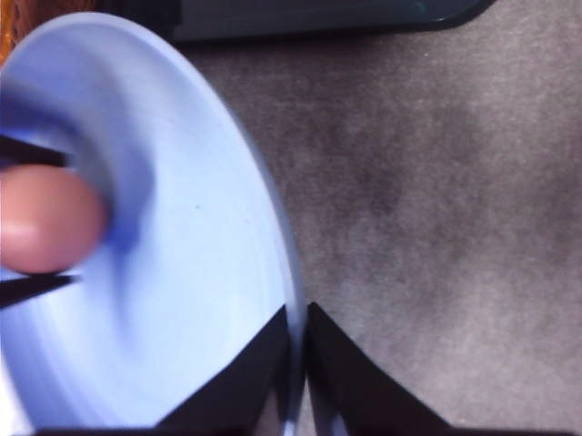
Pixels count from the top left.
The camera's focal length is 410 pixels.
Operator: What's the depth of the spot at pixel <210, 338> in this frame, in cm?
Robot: 15.1
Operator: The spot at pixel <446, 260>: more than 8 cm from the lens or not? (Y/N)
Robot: Y.
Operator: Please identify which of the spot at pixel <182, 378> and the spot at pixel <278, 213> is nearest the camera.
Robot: spot at pixel <278, 213>
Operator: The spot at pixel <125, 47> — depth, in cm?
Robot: 13.3
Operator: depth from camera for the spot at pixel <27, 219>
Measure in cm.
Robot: 14.8
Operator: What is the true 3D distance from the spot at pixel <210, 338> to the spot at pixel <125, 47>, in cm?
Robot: 10.3
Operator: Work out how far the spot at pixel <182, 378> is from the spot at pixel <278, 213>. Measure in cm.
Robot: 9.7
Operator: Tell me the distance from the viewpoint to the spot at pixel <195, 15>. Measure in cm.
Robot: 23.5
